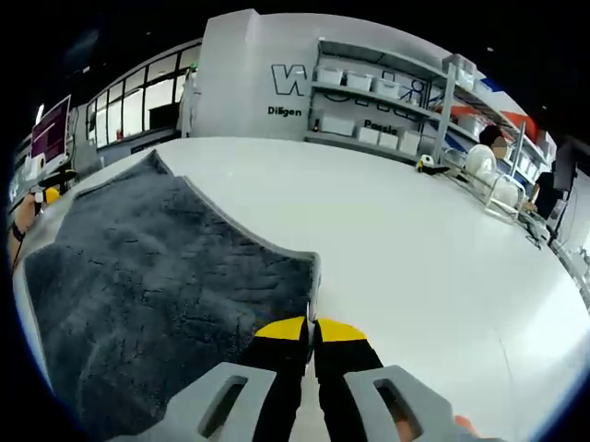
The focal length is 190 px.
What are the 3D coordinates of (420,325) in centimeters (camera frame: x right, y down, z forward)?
(10.7, 9.0, 14.3)

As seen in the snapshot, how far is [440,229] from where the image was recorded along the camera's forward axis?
31.5cm

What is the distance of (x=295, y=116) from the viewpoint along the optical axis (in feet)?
7.554

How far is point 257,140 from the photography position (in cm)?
86.4

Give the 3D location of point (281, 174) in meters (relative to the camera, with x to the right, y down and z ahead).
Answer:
(-0.058, -0.129, 0.438)

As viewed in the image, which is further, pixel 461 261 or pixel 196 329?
pixel 461 261

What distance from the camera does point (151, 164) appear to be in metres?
0.356

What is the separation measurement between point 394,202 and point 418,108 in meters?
2.062

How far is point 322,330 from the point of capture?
94mm

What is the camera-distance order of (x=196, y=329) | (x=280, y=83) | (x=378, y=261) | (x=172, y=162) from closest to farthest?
(x=196, y=329)
(x=378, y=261)
(x=172, y=162)
(x=280, y=83)

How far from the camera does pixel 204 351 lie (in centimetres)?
9.5

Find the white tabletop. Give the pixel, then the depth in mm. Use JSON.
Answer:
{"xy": [434, 277], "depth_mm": 202}

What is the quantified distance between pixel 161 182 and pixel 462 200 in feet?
3.005

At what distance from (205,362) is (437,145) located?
243.1 centimetres

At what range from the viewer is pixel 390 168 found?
2.334 feet

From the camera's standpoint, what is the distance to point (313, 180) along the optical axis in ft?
1.392

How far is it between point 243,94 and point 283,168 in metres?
2.456

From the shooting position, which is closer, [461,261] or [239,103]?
[461,261]
